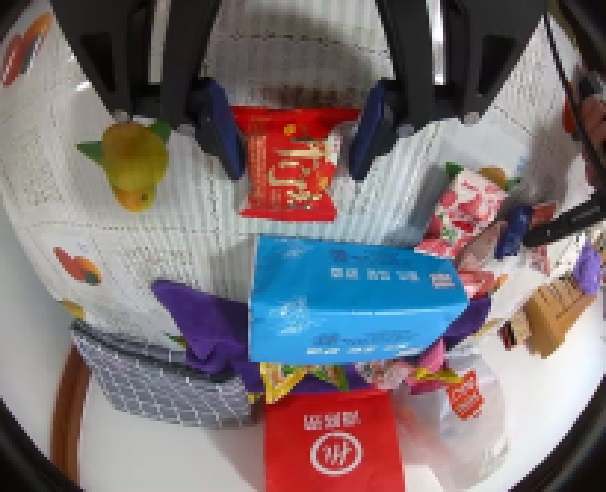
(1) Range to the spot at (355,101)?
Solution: 9.9 cm
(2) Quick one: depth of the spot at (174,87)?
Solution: 5.2 cm
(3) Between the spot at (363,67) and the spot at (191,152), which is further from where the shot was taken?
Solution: the spot at (191,152)
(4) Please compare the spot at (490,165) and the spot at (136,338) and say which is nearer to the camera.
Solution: the spot at (490,165)
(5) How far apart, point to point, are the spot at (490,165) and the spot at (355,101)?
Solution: 11.2 cm
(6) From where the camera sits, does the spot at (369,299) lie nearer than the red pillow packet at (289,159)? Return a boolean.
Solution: false
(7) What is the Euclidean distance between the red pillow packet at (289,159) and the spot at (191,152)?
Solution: 5.8 cm
